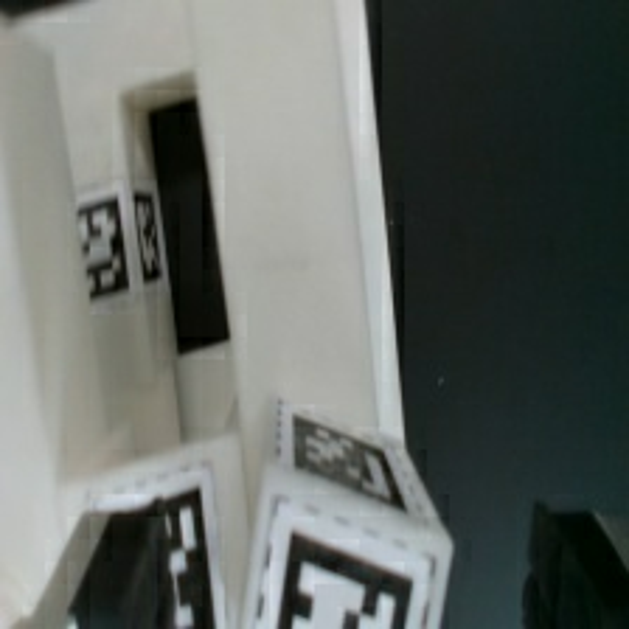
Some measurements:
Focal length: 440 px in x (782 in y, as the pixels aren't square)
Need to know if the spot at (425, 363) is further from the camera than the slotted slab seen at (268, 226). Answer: Yes.
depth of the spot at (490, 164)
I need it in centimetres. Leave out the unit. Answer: 19.8
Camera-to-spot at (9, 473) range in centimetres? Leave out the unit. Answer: 9.6
